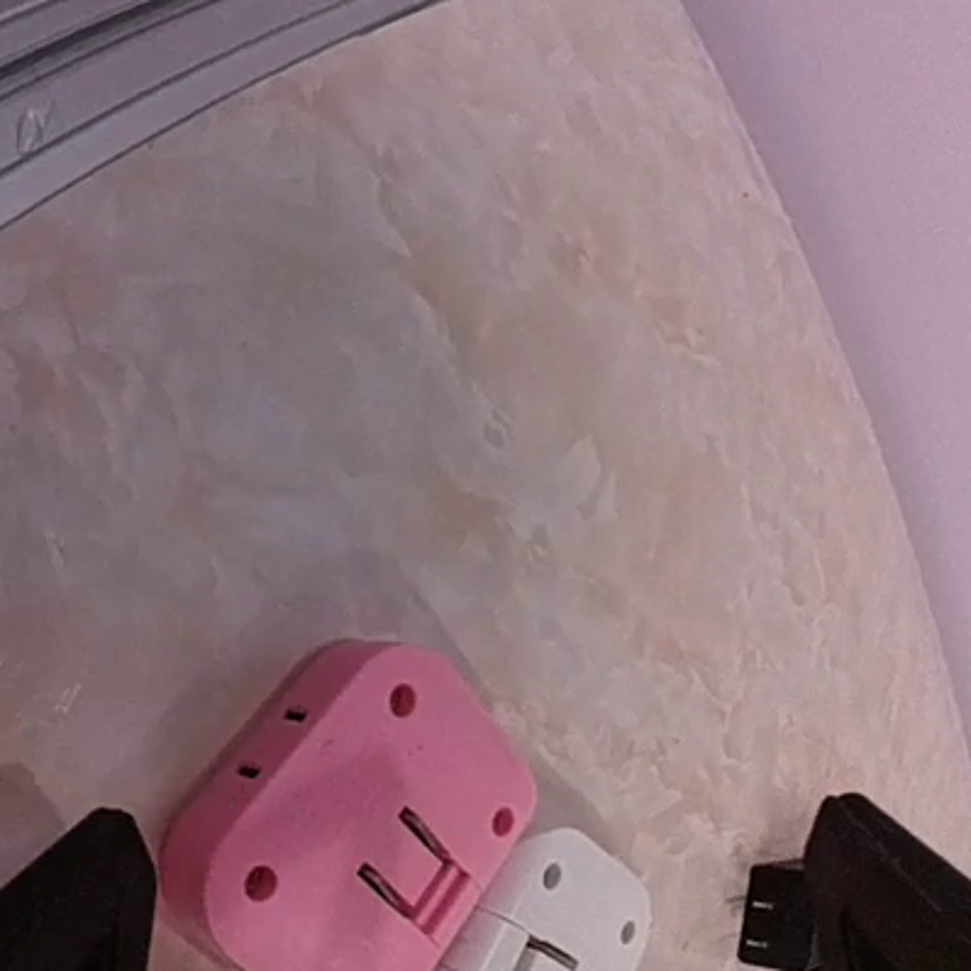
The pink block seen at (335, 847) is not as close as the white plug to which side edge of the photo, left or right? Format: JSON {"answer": "right"}
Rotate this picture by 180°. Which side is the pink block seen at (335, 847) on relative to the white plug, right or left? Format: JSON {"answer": "right"}
